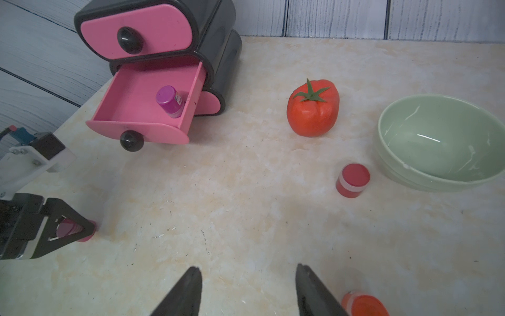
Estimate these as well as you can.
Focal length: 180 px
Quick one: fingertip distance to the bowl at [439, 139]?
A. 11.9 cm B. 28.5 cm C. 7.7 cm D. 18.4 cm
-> B
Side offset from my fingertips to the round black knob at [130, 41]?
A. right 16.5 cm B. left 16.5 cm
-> B
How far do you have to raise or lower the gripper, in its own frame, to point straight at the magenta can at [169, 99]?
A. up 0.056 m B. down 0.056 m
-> A
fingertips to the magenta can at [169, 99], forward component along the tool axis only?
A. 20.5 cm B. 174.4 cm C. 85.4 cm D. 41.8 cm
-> A
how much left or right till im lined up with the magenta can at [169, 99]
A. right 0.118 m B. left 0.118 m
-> B
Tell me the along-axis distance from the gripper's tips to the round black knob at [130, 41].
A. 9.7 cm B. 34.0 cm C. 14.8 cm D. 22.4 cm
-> D
